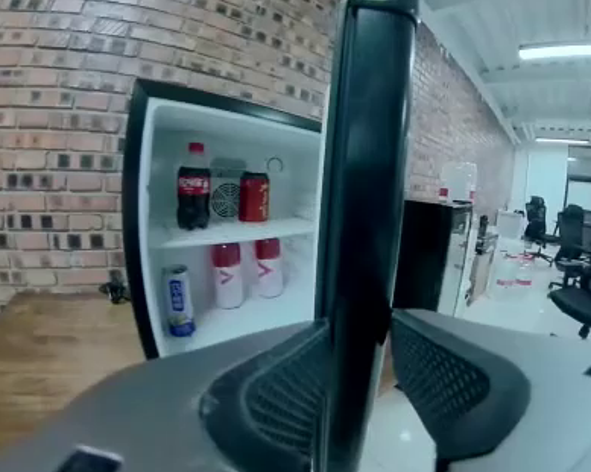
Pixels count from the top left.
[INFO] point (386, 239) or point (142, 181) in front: point (386, 239)
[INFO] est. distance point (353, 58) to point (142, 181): 304 mm
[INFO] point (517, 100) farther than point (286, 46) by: 1478 mm
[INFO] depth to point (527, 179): 3201 mm
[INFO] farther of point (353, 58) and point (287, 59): point (287, 59)
